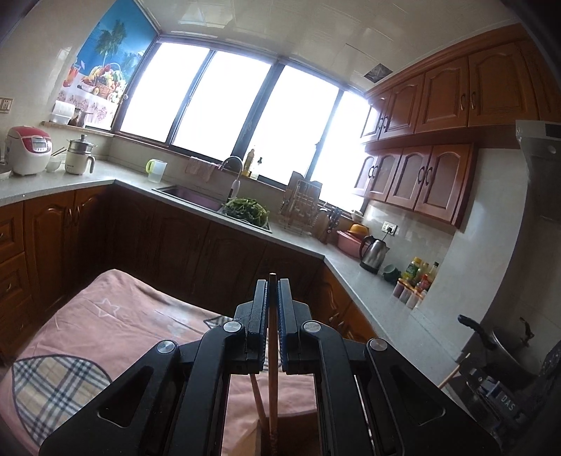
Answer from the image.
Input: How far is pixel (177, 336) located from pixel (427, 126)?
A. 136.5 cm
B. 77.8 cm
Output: A
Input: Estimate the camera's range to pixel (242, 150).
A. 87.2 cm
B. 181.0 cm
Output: B
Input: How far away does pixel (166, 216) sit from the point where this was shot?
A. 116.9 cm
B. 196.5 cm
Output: A
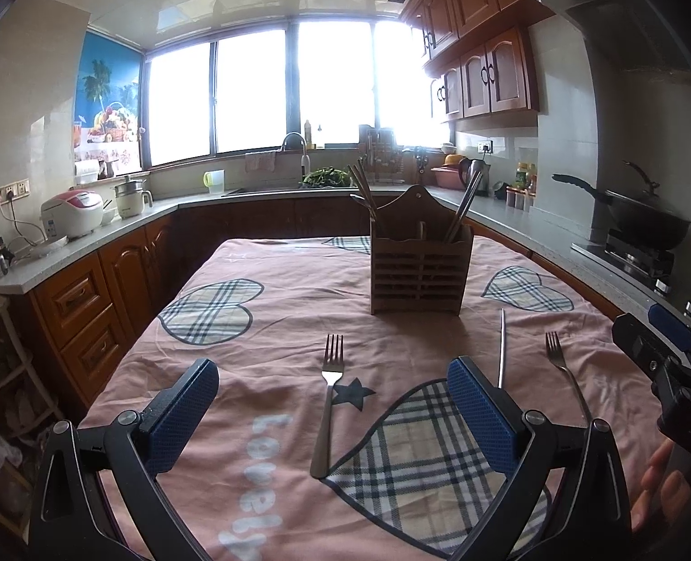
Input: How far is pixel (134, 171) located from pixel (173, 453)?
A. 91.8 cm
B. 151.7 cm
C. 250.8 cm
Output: C
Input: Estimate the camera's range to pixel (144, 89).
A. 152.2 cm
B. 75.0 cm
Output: A
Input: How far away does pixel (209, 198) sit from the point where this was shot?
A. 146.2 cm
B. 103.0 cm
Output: A
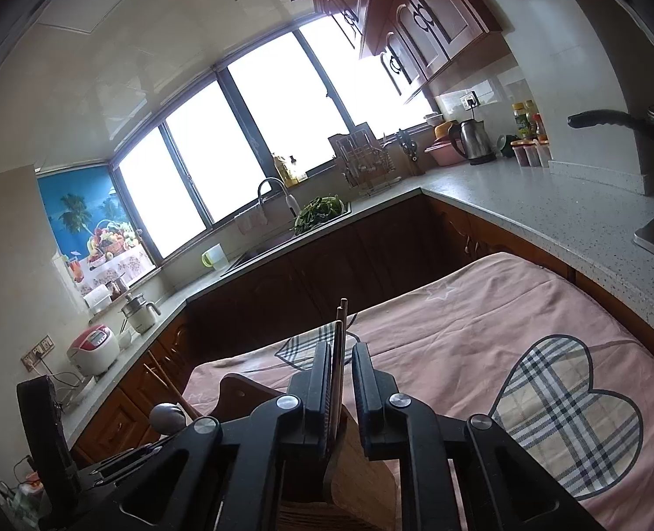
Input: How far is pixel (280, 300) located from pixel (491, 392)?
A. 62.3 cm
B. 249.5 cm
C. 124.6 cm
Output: C
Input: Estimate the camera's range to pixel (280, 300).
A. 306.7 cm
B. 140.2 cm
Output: B
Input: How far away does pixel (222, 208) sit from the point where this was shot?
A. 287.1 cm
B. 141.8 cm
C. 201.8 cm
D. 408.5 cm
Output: C
